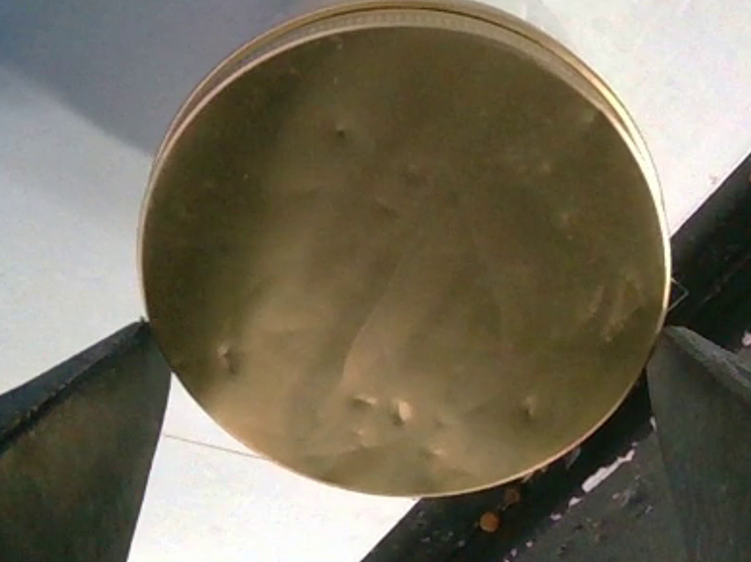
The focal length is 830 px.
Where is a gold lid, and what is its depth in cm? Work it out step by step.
Pixel: (404, 244)
Edges: (200, 405), (611, 92)
Size in the image = √((611 - 200)² + (405 - 92)²) = 517 px
True size ≈ 8.3 cm
Depth = focal length × true size / size in the image = 830 × 8.3 / 517 = 13.3 cm
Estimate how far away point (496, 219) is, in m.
0.12
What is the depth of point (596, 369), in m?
0.13
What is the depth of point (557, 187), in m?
0.12
